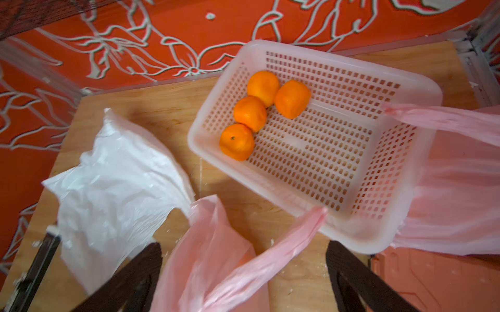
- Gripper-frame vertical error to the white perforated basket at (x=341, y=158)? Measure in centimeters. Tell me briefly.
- Shift 8 cm down.
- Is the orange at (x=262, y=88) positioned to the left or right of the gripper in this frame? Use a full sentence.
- The lateral correction needed for the orange at (x=262, y=88) is to the right.
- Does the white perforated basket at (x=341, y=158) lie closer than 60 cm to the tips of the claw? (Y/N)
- Y
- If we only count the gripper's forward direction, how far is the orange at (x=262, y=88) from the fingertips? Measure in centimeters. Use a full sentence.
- The approach-axis offset between the TCP and the orange at (x=262, y=88) is 33 cm.
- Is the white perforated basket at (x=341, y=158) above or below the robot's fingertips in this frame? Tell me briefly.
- In the frame, the white perforated basket at (x=341, y=158) is above the robot's fingertips.
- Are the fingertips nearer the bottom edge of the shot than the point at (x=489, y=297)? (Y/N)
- N.
